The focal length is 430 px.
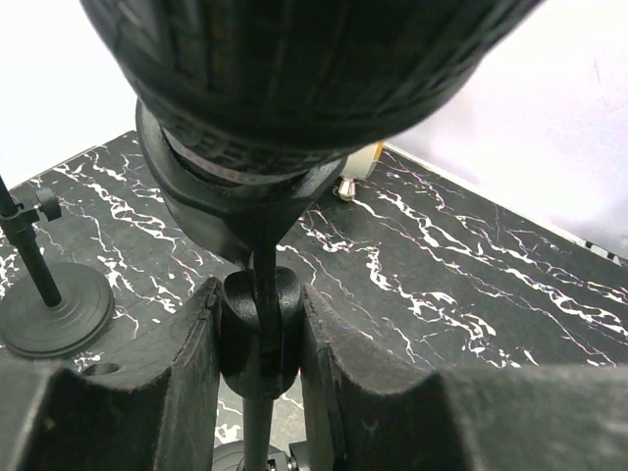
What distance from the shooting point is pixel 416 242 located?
0.569m

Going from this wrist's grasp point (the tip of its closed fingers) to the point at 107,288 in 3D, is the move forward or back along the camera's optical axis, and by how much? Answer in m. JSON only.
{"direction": "forward", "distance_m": 0.277}

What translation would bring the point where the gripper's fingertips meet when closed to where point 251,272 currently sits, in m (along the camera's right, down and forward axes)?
(0.003, -0.010, -0.040)

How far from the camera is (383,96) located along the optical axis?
0.053 meters

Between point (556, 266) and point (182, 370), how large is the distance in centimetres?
61.5

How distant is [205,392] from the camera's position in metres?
0.086

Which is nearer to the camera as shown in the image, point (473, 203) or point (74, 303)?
point (74, 303)

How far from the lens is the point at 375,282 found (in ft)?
1.684

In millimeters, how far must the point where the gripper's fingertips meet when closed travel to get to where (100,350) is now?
325

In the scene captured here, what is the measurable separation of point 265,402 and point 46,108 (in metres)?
0.558

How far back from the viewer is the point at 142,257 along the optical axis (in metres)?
0.477

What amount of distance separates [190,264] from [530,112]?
50.0 centimetres

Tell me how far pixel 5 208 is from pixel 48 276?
0.302 feet

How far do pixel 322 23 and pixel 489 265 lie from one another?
569 millimetres

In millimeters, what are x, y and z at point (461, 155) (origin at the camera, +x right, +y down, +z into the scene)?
(232, -127, 702)

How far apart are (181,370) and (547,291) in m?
0.572

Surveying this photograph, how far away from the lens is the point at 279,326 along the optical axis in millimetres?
110

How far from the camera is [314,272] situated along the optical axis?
0.506 metres

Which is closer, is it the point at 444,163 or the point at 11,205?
the point at 11,205

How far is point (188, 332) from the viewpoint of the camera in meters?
0.092

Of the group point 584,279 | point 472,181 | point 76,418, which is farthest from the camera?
point 472,181

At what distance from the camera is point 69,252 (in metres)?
0.463

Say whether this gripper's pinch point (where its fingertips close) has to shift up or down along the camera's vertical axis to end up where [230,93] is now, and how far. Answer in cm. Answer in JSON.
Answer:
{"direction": "up", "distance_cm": 3.7}

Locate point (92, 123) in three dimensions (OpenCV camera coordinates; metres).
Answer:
(-0.326, -0.166, 0.592)

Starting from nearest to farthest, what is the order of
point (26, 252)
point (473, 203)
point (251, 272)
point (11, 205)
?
point (251, 272), point (11, 205), point (26, 252), point (473, 203)

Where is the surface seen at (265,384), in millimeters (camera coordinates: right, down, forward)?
(-14, 44, 123)
